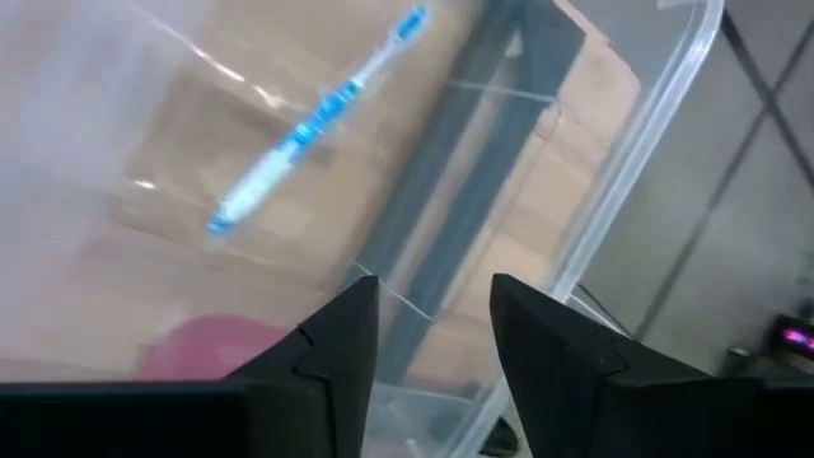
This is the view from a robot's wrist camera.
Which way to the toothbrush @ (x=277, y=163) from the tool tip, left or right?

left

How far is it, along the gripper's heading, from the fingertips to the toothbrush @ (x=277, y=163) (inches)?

6.0 in

